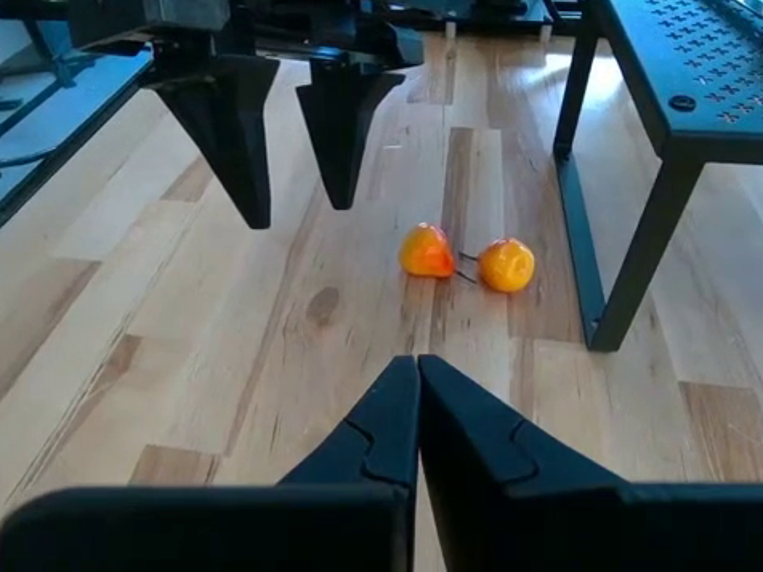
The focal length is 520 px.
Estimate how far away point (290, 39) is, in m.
0.237
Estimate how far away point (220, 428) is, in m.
0.258
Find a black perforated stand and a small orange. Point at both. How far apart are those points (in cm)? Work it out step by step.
Black perforated stand: at (739, 106), depth ≈ 20.0 cm
Small orange: at (508, 258), depth ≈ 30.4 cm
Gap across the image ≈ 8.3 cm
Depth gap = 30.4 - 20.0 = 10.4 cm
Straight-line distance = sqrt(gap across the image^2 + depth gap^2) = sqrt(8.3^2 + 10.4^2) = 13.3 cm
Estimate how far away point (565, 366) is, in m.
0.279
